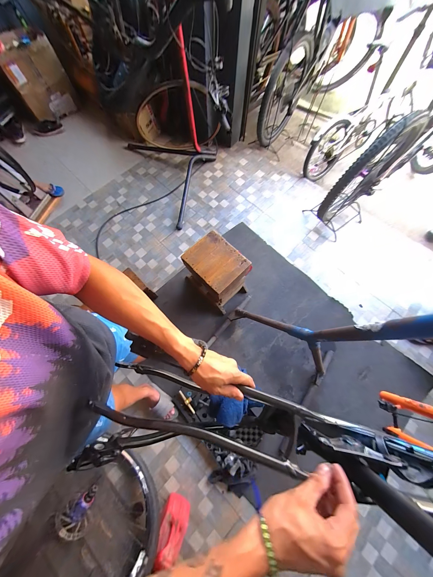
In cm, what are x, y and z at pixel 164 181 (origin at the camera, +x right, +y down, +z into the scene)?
(-47.7, -99.3, 184.8)

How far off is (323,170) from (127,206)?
1860mm

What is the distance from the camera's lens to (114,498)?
3.624ft

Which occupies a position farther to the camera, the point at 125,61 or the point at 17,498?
the point at 125,61

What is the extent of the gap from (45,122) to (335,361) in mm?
3144

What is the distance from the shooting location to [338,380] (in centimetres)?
132.0

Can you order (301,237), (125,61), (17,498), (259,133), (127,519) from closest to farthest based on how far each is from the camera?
(17,498) < (127,519) < (125,61) < (301,237) < (259,133)

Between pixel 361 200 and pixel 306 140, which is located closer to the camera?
pixel 361 200

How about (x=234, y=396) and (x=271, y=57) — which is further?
(x=271, y=57)

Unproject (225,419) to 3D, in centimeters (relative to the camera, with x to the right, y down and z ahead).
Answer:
(2.2, 30.4, 46.2)

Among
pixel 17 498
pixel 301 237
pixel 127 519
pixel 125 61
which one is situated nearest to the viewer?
pixel 17 498

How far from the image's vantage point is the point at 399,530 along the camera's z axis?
1.03 metres

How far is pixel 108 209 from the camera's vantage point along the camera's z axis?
5.840 feet

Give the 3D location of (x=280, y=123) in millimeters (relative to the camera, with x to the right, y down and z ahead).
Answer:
(641, -1662, 2006)

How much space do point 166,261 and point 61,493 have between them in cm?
135.6

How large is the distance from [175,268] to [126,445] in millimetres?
1226

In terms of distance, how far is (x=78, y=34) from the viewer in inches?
55.41

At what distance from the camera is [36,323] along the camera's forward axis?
27.0 centimetres

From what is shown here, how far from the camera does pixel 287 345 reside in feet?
4.44

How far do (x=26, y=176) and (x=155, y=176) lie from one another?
3.024 ft

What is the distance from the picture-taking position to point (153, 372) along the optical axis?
46.7cm

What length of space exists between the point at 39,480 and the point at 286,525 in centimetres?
37.8

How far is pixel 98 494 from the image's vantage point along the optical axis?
3.202 ft
